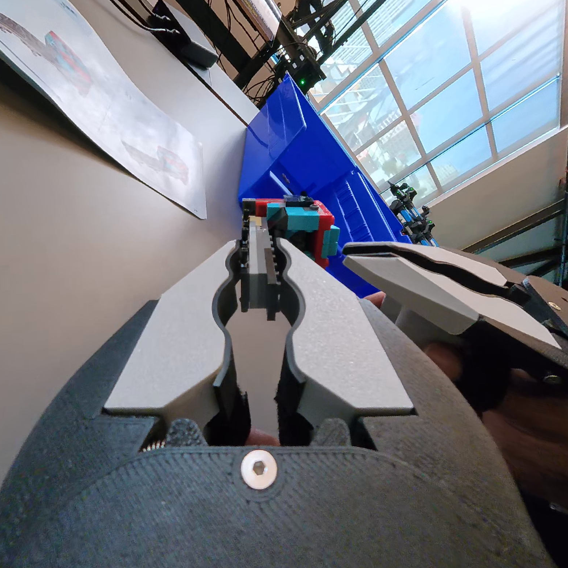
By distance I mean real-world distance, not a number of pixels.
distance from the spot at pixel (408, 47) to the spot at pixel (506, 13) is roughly 81 centimetres
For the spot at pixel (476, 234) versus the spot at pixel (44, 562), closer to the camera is the spot at pixel (44, 562).
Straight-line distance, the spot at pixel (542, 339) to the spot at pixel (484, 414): 7 centimetres.
